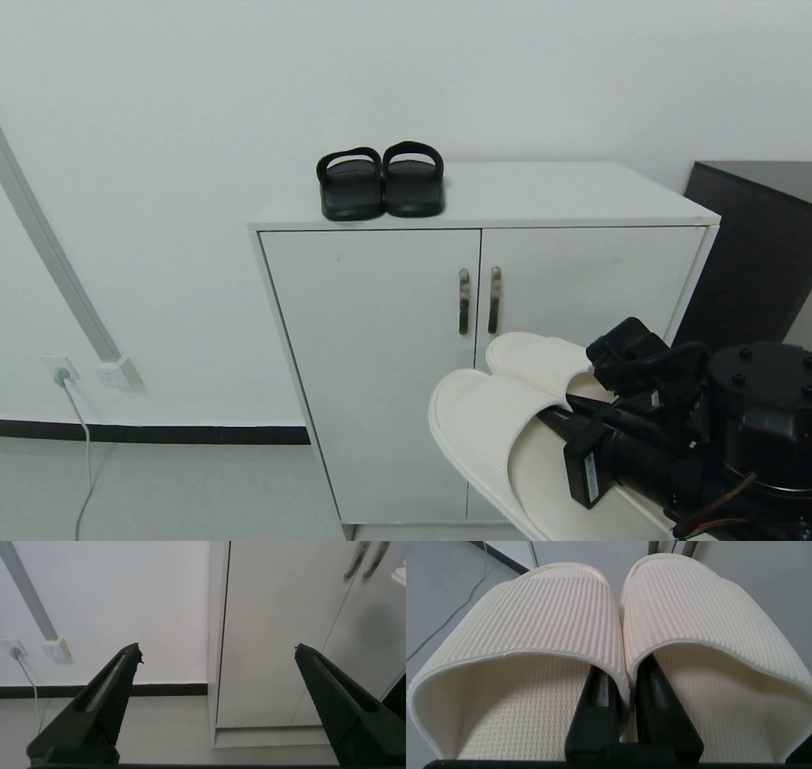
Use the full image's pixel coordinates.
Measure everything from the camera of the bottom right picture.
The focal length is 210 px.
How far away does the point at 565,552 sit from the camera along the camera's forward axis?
0.556 meters

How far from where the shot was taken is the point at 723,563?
361mm

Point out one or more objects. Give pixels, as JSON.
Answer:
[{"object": "white slippers", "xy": [565, 629]}]
